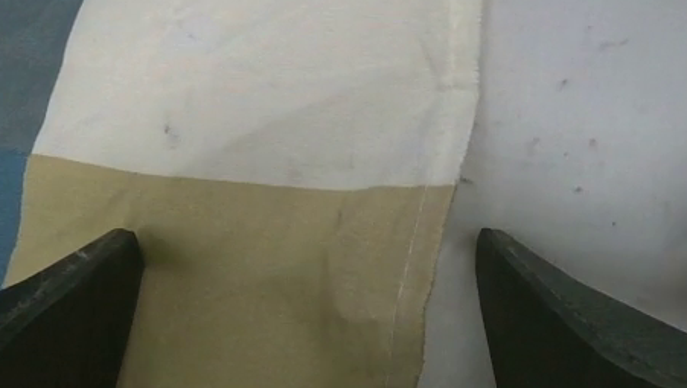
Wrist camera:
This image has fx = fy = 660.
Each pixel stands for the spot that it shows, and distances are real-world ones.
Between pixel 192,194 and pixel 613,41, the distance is 10 cm.
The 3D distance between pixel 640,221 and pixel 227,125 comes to 9 cm.
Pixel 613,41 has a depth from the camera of 15 cm.
